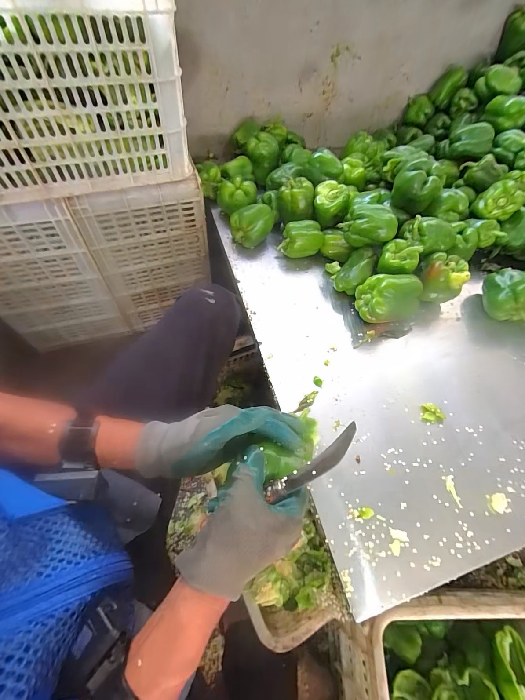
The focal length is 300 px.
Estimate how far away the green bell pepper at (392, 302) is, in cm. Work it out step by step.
Edges: (354, 299), (420, 299)
Actual size ≈ 13.5 cm
Apparent size = 420 − 354 = 66 px
Depth = focal length × actual size ÷ apparent size = 300 × 13.5 ÷ 66 = 61.4 cm
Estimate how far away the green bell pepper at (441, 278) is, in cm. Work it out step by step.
Edges: (419, 277), (470, 277)
Actual size ≈ 11.2 cm
Apparent size = 470 − 419 = 51 px
Depth = focal length × actual size ÷ apparent size = 300 × 11.2 ÷ 51 = 65.9 cm
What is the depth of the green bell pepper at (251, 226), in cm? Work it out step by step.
Edges: (251, 204), (251, 249)
Actual size ≈ 10.8 cm
Apparent size = 249 − 204 = 45 px
Depth = focal length × actual size ÷ apparent size = 300 × 10.8 ÷ 45 = 72.0 cm
